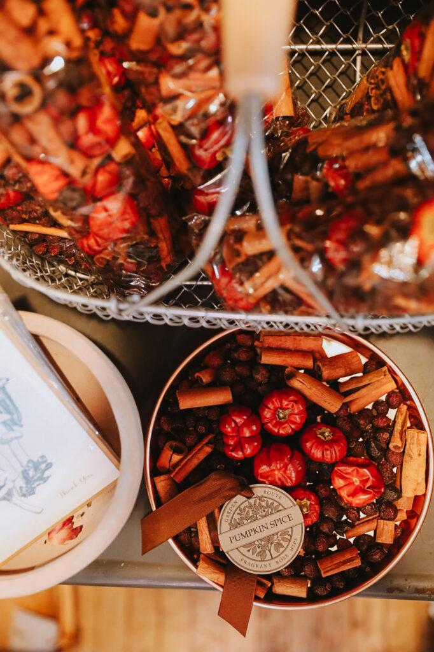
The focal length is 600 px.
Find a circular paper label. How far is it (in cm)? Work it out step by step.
Location: (261, 530)
Opposite edges: (236, 565), (287, 493)
Span in the image = √((287 - 236)² + (565 - 493)²) = 88 px
Physical span ≈ 6.3 cm
Distance = focal length × physical span / span in the image = 600 × 6.3 / 88 = 43.0 cm
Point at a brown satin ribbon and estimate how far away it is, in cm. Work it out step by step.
Location: (189, 507)
Opposite edges: (141, 537), (240, 477)
Span in the image = √((240 - 141)² + (537 - 477)²) = 116 px
Physical span ≈ 8.2 cm
Distance = focal length × physical span / span in the image = 600 × 8.2 / 116 = 42.4 cm
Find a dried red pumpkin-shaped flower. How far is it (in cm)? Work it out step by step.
Location: (240, 432)
Opposite edges: (238, 406), (243, 459)
Span in the image = √((243 - 238)² + (459 - 406)²) = 53 px
Physical span ≈ 3.9 cm
Distance = focal length × physical span / span in the image = 600 × 3.9 / 53 = 44.2 cm
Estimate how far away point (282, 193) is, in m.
0.335
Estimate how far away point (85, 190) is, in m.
0.314
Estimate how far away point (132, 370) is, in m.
0.491
